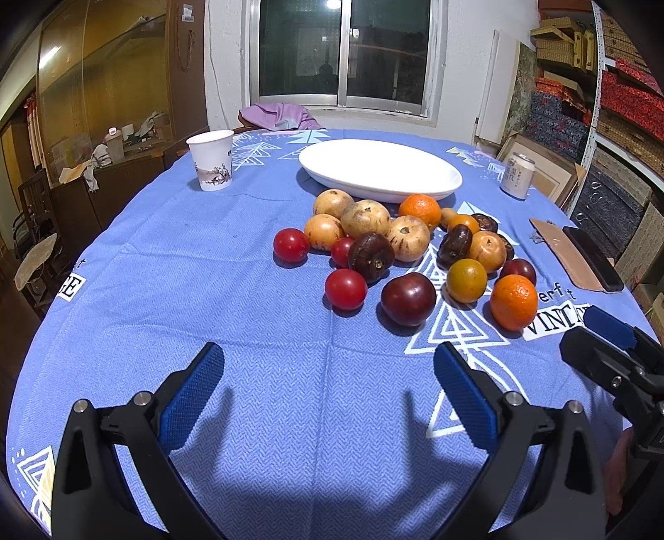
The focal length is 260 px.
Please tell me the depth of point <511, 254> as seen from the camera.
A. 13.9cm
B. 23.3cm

B.

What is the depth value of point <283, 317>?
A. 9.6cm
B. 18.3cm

B.

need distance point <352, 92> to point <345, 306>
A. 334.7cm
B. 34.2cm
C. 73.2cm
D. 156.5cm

D.

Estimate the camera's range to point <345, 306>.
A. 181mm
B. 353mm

A.

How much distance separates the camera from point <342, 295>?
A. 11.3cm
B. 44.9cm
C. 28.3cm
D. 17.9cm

D.

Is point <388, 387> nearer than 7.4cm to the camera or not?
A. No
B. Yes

A.

